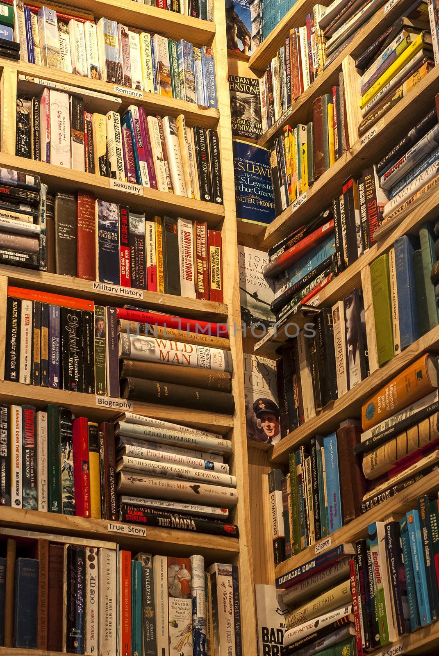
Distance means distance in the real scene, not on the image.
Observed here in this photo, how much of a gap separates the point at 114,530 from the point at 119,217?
3.18 feet

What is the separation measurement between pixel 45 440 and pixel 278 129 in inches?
58.2

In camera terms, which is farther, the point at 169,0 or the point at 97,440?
the point at 169,0

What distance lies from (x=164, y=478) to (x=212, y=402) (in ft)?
0.97

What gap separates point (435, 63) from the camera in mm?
2584

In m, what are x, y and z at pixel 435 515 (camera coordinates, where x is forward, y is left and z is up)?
(2.17, -0.49, -0.43)

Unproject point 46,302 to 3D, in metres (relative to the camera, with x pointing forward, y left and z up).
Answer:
(2.65, 0.48, 0.07)

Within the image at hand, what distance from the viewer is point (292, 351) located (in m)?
3.01

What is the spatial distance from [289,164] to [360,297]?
29.3 inches

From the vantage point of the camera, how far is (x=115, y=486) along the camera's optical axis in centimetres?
251

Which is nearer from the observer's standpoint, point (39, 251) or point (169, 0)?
point (39, 251)

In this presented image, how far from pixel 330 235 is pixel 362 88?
0.46 m

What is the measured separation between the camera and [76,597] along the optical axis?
7.58 feet

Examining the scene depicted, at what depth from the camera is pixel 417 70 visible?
2.62 m

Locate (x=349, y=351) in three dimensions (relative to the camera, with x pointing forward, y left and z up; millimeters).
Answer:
(2682, -370, -68)

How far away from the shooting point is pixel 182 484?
2.59m

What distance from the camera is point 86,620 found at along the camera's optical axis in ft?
7.57

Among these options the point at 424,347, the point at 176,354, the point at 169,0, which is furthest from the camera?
the point at 169,0

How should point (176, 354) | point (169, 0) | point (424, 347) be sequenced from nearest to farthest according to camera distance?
1. point (424, 347)
2. point (176, 354)
3. point (169, 0)

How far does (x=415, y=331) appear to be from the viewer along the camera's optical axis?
2412 millimetres

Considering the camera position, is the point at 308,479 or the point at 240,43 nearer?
the point at 308,479

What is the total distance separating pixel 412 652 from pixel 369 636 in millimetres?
141

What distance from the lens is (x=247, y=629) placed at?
8.26 ft
